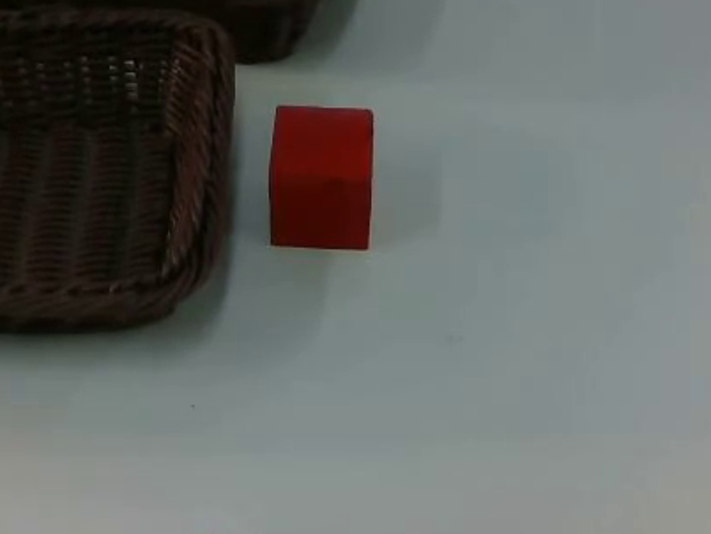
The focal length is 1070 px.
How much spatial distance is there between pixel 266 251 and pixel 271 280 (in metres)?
0.019

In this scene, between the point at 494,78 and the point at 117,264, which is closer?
the point at 117,264

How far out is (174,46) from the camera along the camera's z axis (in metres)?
0.545

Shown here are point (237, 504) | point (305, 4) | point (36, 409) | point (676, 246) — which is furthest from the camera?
point (305, 4)

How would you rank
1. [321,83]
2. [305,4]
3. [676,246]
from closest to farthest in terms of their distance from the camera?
[676,246], [305,4], [321,83]

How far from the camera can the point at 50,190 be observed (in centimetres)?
53.0

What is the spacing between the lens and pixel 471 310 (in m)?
0.501

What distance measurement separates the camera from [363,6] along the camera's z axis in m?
0.664

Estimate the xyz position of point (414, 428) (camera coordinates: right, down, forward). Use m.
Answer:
(0.025, 0.068, 0.454)

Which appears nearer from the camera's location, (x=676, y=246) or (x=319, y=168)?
(x=319, y=168)

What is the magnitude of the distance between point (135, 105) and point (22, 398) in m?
0.178

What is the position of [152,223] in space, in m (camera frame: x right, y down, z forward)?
(-0.097, -0.021, 0.515)

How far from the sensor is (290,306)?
1.639ft

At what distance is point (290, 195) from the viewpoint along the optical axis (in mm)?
499

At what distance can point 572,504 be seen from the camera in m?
0.432

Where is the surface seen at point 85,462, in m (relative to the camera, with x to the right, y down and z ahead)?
(-0.112, 0.081, 0.438)

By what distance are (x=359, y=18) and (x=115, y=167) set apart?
0.193 meters

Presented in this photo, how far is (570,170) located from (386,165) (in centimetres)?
9.4

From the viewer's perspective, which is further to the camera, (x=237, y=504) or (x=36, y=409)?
(x=36, y=409)

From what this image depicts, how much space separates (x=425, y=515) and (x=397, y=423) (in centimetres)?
4.5

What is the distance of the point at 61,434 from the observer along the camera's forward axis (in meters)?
0.447

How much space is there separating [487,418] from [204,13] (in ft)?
0.891

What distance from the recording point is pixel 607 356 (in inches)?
19.07
